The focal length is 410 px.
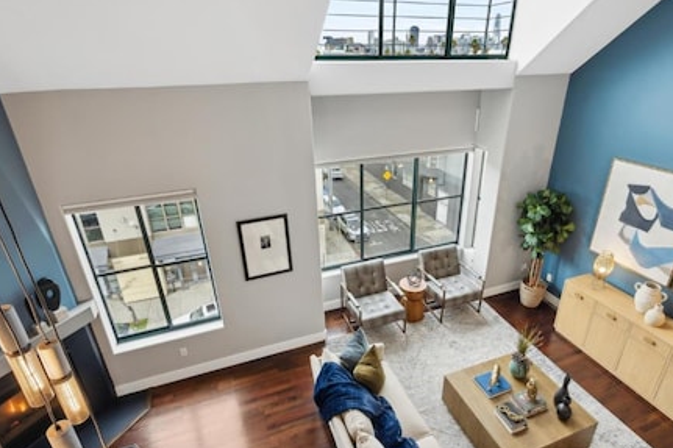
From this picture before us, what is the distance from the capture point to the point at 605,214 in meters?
4.93

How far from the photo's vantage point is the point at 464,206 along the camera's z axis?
619 cm

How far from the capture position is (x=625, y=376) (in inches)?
176

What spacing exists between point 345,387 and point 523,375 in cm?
189

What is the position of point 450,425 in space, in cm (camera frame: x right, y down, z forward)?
(119, 208, 414)

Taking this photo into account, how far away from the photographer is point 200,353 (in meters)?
4.94

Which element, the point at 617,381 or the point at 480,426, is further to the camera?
the point at 617,381

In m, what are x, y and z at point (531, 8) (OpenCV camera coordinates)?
(2.22, -2.44, 4.49)

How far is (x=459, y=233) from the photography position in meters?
6.45

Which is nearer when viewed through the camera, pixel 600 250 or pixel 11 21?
pixel 11 21

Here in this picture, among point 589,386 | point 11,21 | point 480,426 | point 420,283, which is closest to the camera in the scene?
point 11,21

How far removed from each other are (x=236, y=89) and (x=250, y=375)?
10.8 feet

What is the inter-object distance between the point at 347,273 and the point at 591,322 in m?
3.13

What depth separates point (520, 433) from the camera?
11.7ft

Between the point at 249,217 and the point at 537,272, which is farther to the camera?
the point at 537,272

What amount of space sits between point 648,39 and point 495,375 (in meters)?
3.93

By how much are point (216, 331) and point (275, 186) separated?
1.87m

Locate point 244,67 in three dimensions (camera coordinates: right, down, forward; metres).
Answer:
(-0.82, -1.42, 3.76)

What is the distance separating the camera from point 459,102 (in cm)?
551

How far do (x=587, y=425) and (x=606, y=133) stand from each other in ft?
11.0

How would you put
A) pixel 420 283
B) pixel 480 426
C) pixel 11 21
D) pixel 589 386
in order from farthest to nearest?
pixel 420 283 > pixel 589 386 > pixel 480 426 > pixel 11 21

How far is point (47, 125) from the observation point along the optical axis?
3700mm

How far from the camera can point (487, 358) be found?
5.00 metres
